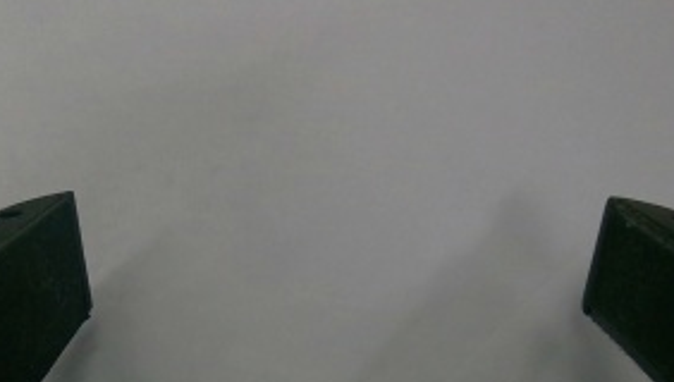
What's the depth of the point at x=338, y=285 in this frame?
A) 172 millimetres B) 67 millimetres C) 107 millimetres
C
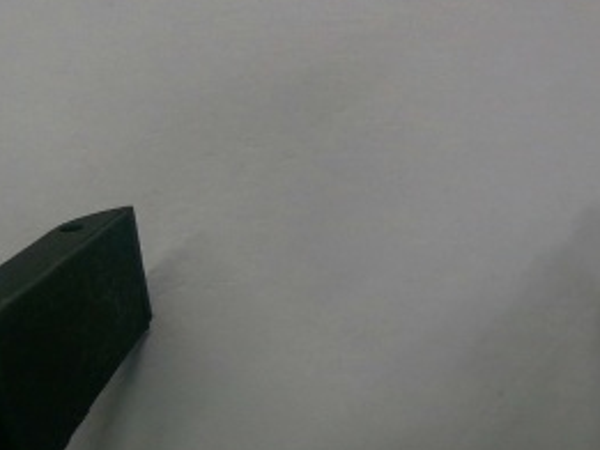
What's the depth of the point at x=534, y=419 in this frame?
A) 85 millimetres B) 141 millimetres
A
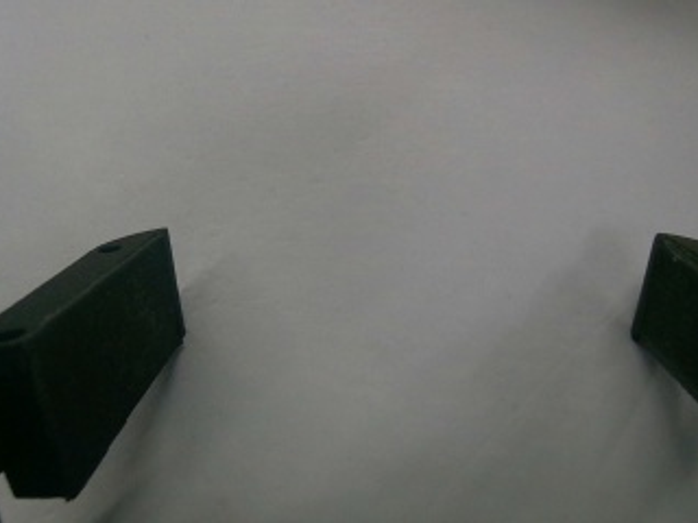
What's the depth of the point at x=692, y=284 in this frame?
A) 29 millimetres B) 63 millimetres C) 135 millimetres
B
